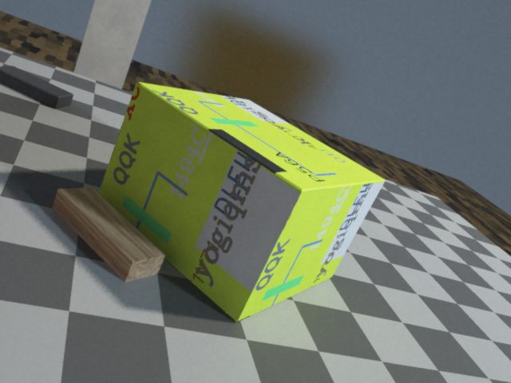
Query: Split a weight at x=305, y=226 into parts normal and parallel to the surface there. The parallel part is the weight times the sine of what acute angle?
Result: around 90°
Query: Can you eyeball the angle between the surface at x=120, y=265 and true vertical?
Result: around 0°
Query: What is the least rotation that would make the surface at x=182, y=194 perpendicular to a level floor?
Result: around 0°
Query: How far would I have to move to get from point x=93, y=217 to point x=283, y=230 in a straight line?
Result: around 0.10 meters
